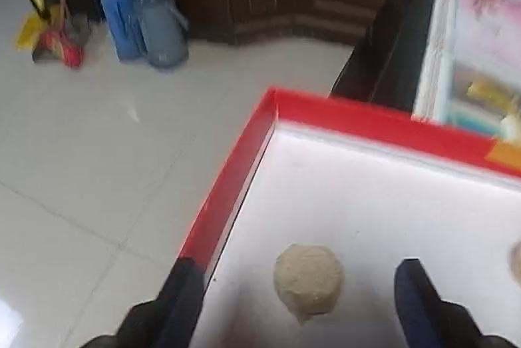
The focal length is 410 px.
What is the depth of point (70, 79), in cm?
150.8
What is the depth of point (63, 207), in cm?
111.3
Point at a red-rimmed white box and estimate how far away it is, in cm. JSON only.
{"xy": [374, 185], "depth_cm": 19.6}
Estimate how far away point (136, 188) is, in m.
1.160
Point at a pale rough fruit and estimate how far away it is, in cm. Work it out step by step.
Pixel: (308, 273)
Edge pixels: (287, 249), (331, 310)
Size in the image = √((331 − 287)² + (310 − 249)²) = 75 px
Real size ≈ 2.9 cm
Depth = focal length × real size ÷ size in the image = 410 × 2.9 ÷ 75 = 15.9 cm
